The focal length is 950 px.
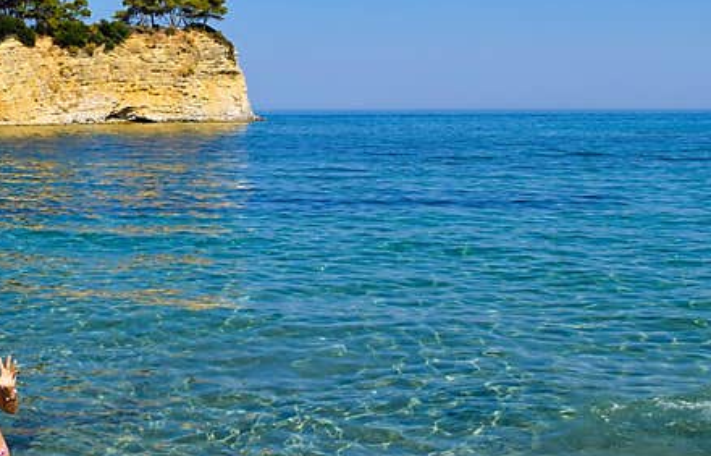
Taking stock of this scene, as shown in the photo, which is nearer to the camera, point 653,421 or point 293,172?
point 653,421

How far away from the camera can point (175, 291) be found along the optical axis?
18679 millimetres

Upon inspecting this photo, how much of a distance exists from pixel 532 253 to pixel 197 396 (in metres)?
13.2

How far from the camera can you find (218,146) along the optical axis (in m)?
70.7

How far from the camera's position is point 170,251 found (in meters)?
23.9

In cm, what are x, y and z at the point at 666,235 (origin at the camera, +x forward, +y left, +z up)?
(2659, -846, -23)

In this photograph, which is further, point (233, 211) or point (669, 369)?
point (233, 211)

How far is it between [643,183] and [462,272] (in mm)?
25537

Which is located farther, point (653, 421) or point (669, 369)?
point (669, 369)

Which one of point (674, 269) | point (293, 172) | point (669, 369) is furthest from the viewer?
point (293, 172)

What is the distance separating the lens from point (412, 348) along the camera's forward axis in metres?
14.5

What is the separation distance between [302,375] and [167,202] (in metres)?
23.0

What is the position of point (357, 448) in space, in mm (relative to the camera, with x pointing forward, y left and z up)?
(10290, -26, -2425)

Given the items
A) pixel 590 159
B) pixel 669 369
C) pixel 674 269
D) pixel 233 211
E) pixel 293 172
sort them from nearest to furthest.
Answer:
1. pixel 669 369
2. pixel 674 269
3. pixel 233 211
4. pixel 293 172
5. pixel 590 159

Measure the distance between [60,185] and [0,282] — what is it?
71.3 feet

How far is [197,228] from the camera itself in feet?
92.4

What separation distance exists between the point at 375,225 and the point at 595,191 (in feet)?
46.0

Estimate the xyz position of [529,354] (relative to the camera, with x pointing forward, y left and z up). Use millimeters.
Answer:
(14050, -2546, -1875)

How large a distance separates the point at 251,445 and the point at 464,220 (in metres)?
20.4

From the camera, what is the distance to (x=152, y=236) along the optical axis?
86.7 feet

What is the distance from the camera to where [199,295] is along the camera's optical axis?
60.2 feet

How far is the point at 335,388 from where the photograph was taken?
12.4 m

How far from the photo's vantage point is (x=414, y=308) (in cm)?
1728
